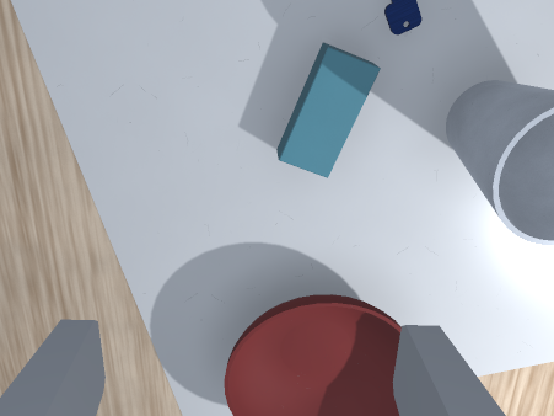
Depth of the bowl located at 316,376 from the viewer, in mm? Approximately 449 mm.
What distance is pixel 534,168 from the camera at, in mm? About 346 mm from the camera.
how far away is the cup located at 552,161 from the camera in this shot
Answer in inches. 13.3 in, roughly.
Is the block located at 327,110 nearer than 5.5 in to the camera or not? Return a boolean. false
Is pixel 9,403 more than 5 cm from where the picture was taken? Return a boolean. true
